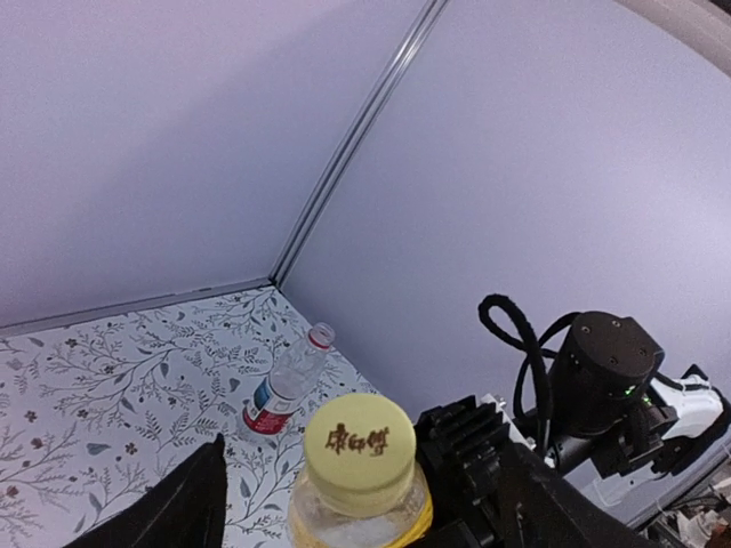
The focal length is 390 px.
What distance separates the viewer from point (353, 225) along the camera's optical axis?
85.2 centimetres

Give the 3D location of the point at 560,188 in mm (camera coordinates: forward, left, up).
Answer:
(630, -357, 144)

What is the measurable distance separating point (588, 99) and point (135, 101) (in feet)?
2.384

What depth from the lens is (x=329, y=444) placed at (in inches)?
3.68

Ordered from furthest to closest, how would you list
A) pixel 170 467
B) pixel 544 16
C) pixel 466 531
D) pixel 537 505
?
pixel 544 16 → pixel 170 467 → pixel 466 531 → pixel 537 505

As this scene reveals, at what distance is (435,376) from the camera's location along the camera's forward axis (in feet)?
2.571

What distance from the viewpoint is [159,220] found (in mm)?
569

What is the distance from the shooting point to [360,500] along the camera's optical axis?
3.41 inches

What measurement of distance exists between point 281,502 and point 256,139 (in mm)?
570

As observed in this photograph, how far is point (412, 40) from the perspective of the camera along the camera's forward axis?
720 mm

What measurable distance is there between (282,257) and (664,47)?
37.39 inches

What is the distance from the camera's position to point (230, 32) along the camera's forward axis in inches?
17.47

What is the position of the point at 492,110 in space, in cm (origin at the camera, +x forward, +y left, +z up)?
(67.4, -25.0, 30.3)

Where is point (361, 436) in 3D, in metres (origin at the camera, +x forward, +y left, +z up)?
(0.094, 0.000, -0.043)

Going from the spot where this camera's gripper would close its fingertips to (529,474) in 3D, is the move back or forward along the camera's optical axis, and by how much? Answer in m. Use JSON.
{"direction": "back", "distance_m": 0.019}

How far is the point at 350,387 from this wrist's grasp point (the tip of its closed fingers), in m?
0.683

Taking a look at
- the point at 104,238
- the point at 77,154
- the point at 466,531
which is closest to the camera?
the point at 466,531

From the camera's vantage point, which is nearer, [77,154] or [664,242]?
[77,154]

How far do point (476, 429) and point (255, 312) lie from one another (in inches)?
27.63

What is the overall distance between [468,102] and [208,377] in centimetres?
68.8

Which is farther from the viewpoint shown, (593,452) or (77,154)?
(77,154)

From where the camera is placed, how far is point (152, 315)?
0.614 metres

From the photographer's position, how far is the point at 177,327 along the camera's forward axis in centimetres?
63.0

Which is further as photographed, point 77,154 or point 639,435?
point 77,154

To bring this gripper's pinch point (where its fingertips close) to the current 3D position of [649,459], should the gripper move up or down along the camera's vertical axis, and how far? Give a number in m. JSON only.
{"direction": "down", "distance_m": 0.091}

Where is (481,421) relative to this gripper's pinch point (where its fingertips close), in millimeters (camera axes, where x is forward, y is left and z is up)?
(46, -46, -8)

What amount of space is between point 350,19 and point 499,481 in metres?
0.694
